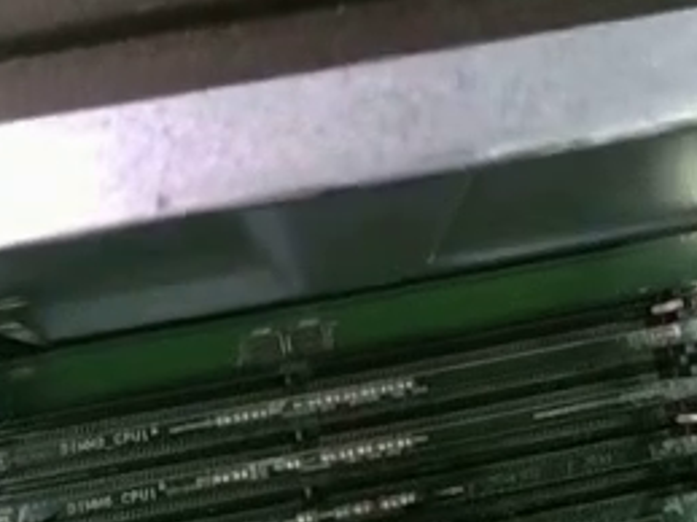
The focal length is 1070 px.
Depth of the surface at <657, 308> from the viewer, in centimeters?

Somewhere near 20.0 centimeters.

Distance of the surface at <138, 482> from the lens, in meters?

It's 0.199 meters away.

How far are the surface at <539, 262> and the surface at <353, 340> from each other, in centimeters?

Estimated: 3.8 centimeters.

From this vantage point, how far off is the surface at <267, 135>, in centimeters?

About 5.6 centimeters from the camera.

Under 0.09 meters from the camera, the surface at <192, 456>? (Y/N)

N

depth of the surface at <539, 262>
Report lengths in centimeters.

It's about 19.9 centimeters away.

